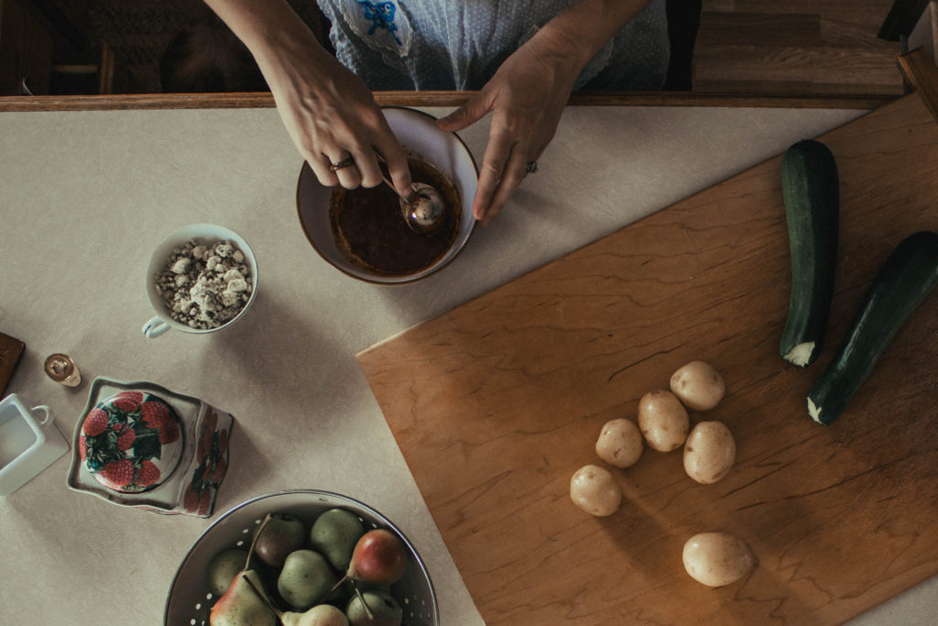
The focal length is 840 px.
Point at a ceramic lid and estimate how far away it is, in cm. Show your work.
Position in the image: (130, 441)
Endpoints: (85, 466), (177, 416)
Size in the image = sqrt((177 - 85)^2 + (466 - 416)^2) = 105 px
Actual size: about 8.0 cm
Distance from the camera = focal length * actual size / size in the image = 840 * 8.0 / 105 = 64.0 cm
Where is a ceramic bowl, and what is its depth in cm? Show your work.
Position in the image: (417, 146)
Endpoints: (311, 243), (467, 149)
Size in the image = sqrt((467 - 311)^2 + (243 - 149)^2) = 182 px
Actual size: about 15.9 cm
Distance from the camera = focal length * actual size / size in the image = 840 * 15.9 / 182 = 73.4 cm
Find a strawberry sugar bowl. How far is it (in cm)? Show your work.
Position in the image: (150, 447)
Endpoints: (75, 429), (227, 466)
Size in the image = sqrt((227 - 75)^2 + (466 - 429)^2) = 156 px
Actual size: about 12.3 cm
Distance from the camera = focal length * actual size / size in the image = 840 * 12.3 / 156 = 66.2 cm
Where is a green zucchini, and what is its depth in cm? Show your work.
Position in the image: (809, 246)
Endpoints: (805, 366), (812, 141)
Size in the image = sqrt((812 - 805)^2 + (366 - 141)^2) = 225 px
Actual size: about 19.8 cm
Distance from the camera = focal length * actual size / size in the image = 840 * 19.8 / 225 = 73.9 cm
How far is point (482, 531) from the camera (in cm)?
74.0
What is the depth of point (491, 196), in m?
0.722
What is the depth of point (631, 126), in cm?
78.4
